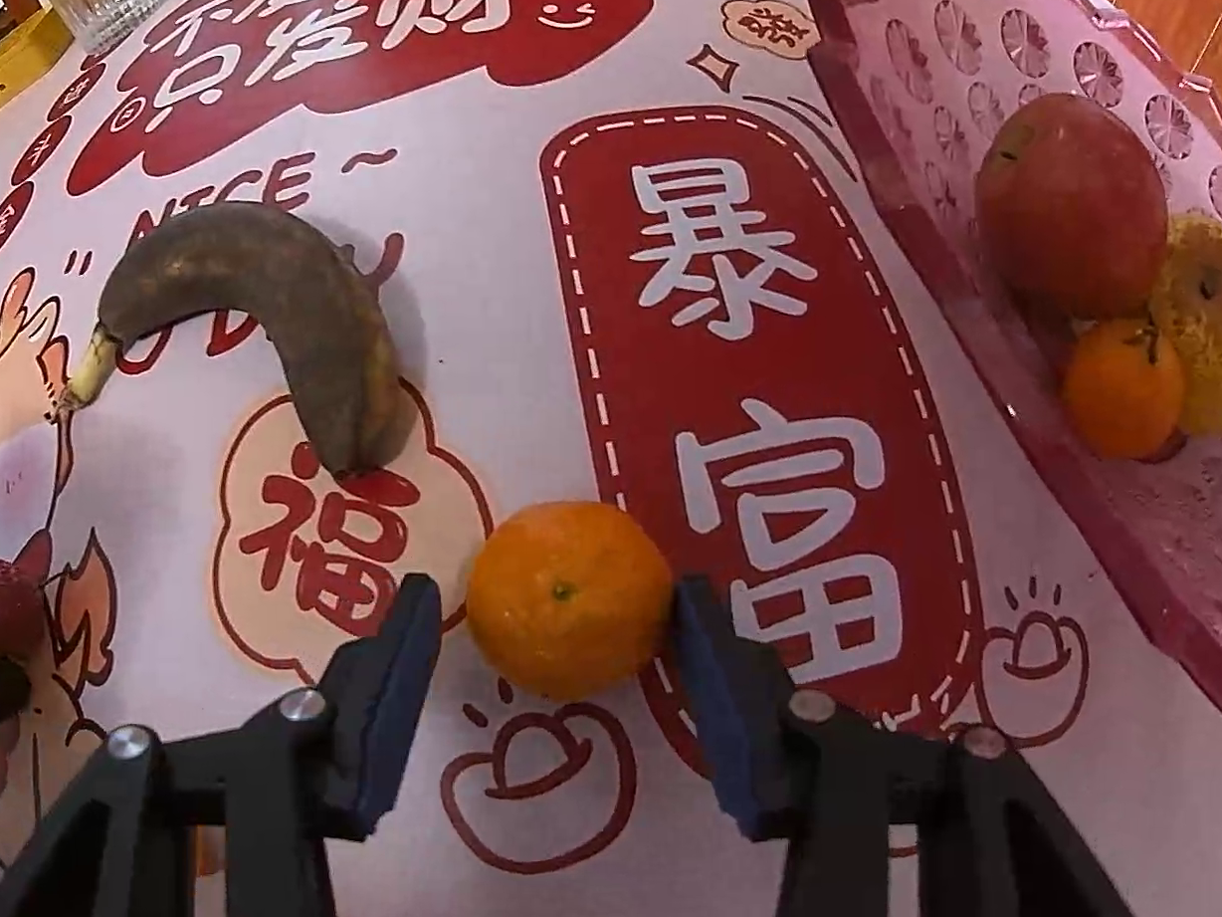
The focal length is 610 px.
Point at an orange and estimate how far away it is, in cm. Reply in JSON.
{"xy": [571, 590], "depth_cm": 10.5}
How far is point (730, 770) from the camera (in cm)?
7.5
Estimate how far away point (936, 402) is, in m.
0.145
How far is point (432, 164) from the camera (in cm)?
19.5
